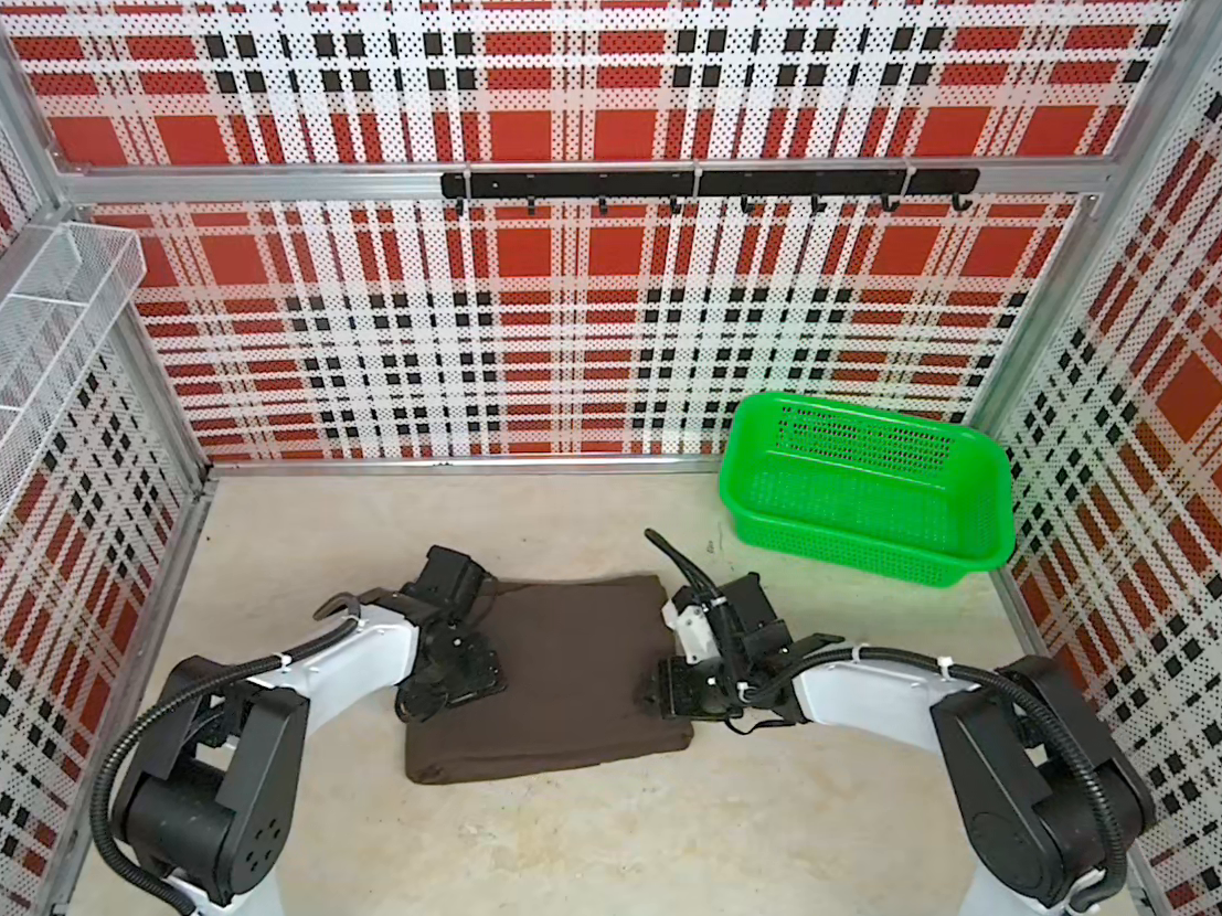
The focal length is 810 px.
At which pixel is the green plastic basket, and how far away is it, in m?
(904, 494), 1.195 m
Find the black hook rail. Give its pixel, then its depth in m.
(603, 185), 0.907 m
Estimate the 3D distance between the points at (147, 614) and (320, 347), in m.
0.446
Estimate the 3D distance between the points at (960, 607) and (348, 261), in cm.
91.9
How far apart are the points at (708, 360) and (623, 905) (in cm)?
73.7
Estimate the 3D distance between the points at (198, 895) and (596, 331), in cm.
85.0
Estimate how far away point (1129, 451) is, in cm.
92.6
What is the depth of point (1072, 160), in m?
0.921
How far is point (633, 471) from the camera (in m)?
1.292
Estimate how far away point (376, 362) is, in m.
1.165
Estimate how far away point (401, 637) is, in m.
0.675
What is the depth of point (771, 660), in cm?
71.4
